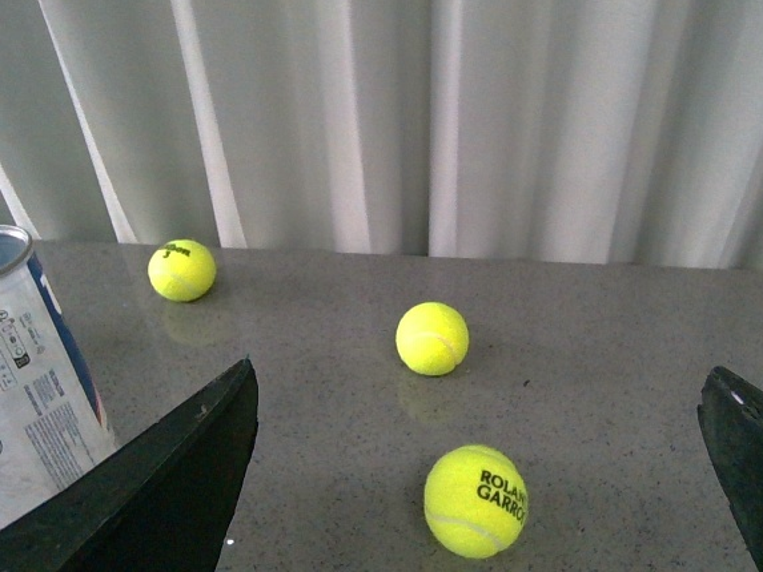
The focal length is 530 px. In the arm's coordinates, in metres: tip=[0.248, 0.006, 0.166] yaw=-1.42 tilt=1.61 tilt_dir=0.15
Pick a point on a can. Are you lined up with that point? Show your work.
Can: at (40, 374)
Spot straight below the gripper: below the image
Error right in the image ≈ -0.200 m
Error up in the image ≈ 0.121 m
Image right, in the arm's axes = (cos(yaw), sin(yaw)) = (cos(-1.42), sin(-1.42)) = (0.150, -0.989)
Image up, in the arm's axes = (-sin(yaw), cos(yaw)) = (0.989, 0.150)
Move = error right * image right + error up * image up = -0.200 * (0.150, -0.989) + 0.121 * (0.989, 0.150) = (0.090, 0.216) m
New position = tip + move = (0.248, 0.006) + (0.090, 0.216) = (0.338, 0.222) m
Length of the move = sqrt(0.090^2 + 0.216^2) = 0.234 m
Lined up (within 0.02 m)? 0.234 >= 0.02, so no
